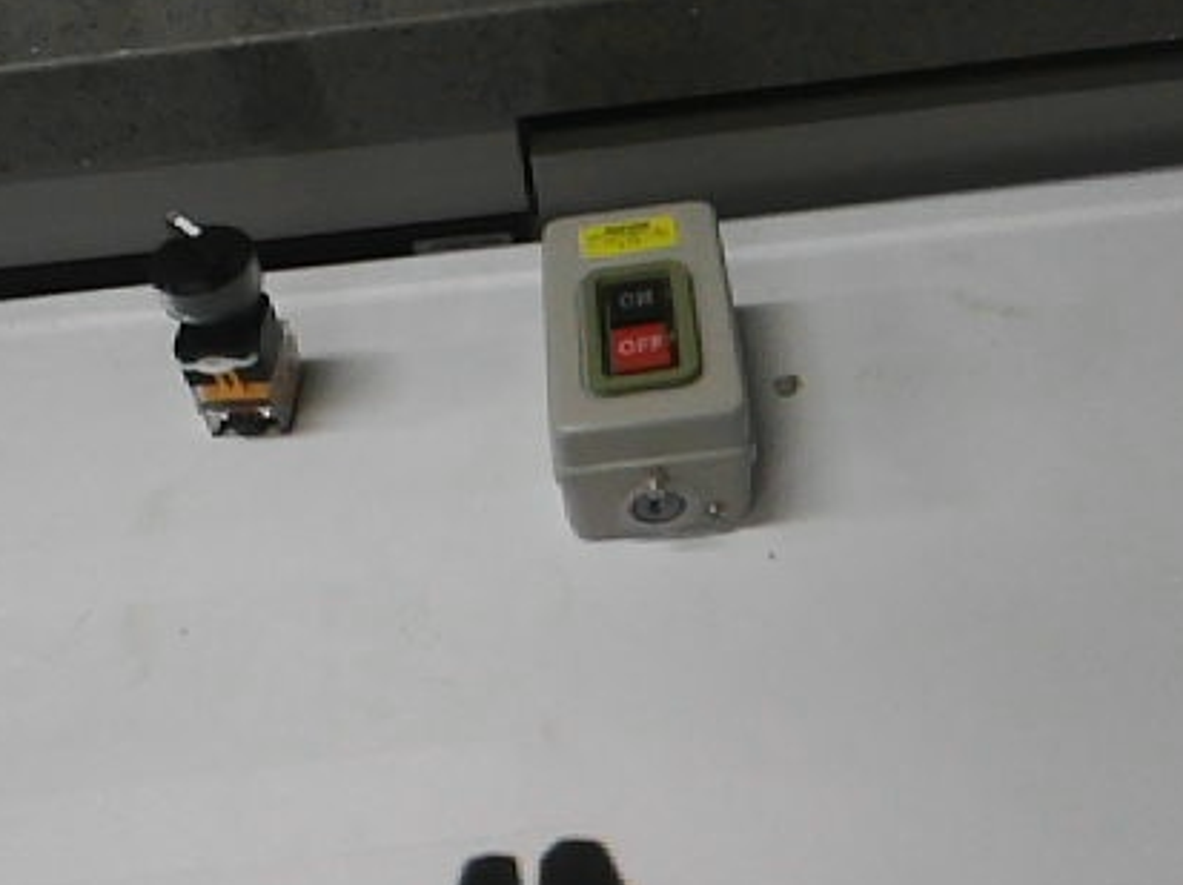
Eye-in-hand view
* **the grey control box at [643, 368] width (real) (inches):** 2.2
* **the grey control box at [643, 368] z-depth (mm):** 406
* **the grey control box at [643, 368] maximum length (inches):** 4.2
